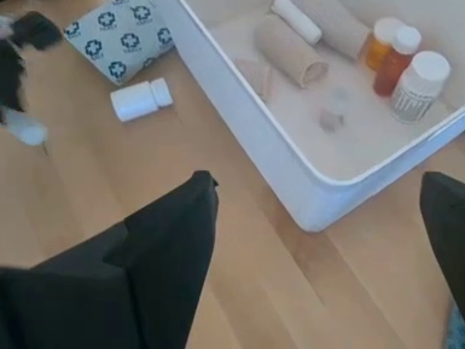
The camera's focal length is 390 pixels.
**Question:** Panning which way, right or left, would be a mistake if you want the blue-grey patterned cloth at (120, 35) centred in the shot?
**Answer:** right

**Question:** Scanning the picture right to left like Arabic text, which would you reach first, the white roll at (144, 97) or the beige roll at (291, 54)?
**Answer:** the beige roll

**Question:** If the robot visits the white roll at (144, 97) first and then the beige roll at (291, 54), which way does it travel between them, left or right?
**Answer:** right

